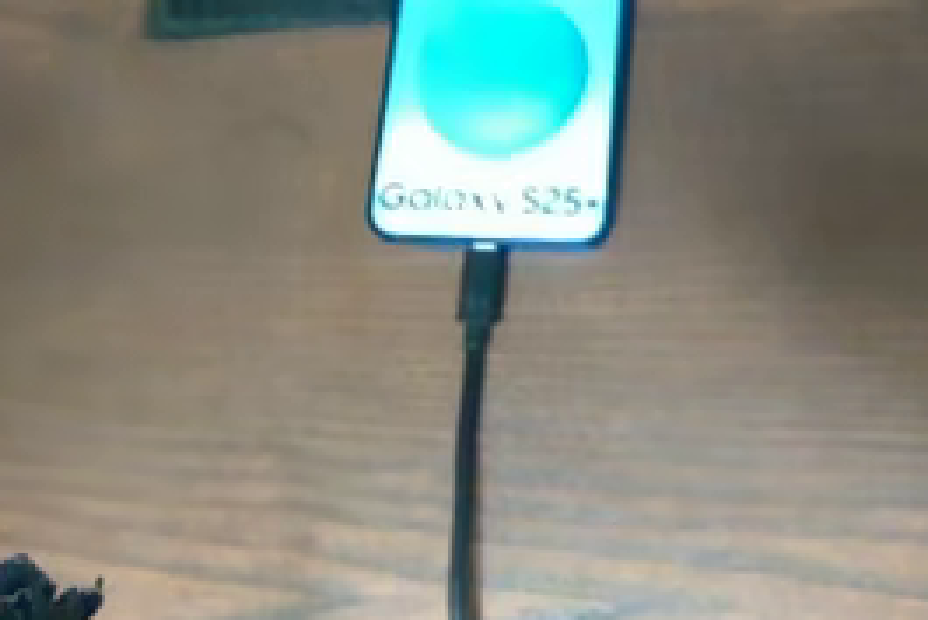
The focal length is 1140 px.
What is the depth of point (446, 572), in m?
0.316
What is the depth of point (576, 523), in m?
0.315
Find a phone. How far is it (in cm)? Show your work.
Location: (509, 36)
Edge pixels: (396, 7), (630, 29)
Size in the image = √((630 − 396)² + (29 − 7)²) = 235 px
Actual size ≈ 7.5 cm
Depth = focal length × actual size ÷ size in the image = 1140 × 7.5 ÷ 235 = 36.4 cm
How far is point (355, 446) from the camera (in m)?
0.330
